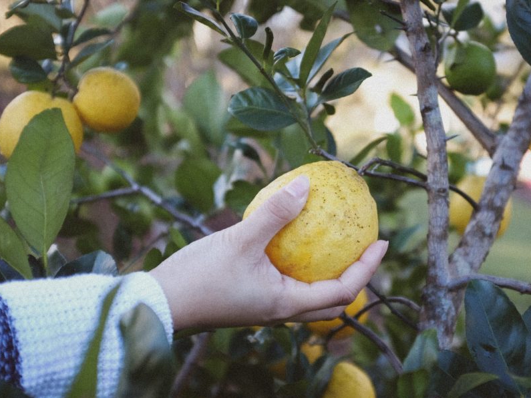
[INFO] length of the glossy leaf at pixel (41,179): 4 inches
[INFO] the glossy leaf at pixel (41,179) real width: 2 inches
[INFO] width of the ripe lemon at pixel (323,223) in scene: 3 inches
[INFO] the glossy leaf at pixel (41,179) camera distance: 21 inches
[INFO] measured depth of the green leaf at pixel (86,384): 13 inches
